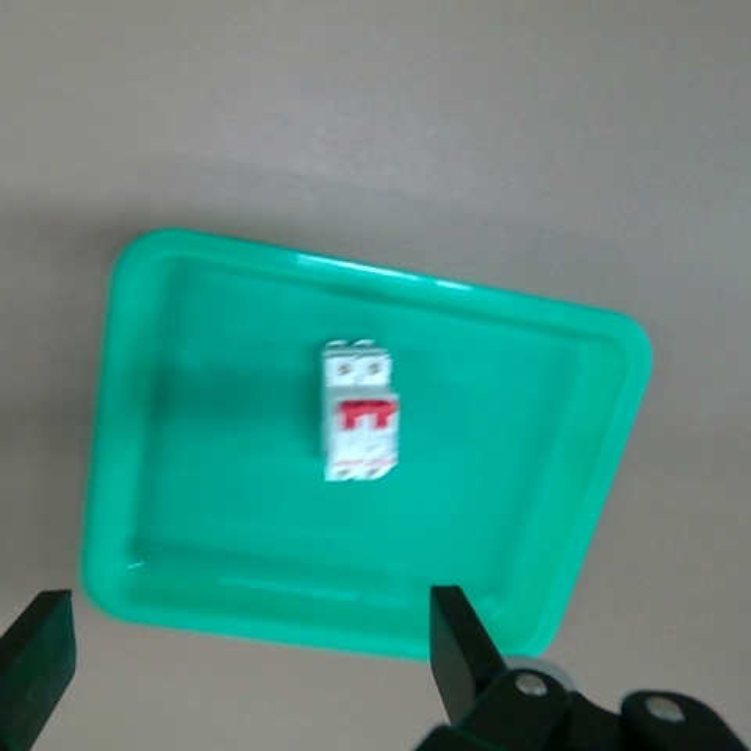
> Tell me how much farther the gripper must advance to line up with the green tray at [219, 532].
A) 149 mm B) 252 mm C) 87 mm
B
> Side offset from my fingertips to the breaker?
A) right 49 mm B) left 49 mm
A
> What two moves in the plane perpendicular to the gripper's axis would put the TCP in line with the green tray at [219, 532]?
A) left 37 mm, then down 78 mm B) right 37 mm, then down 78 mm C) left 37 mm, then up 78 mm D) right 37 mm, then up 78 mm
A
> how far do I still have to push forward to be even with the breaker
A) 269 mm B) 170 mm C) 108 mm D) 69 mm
B
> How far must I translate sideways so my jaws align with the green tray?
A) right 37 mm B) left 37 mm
B
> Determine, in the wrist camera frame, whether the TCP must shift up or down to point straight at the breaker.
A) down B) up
B
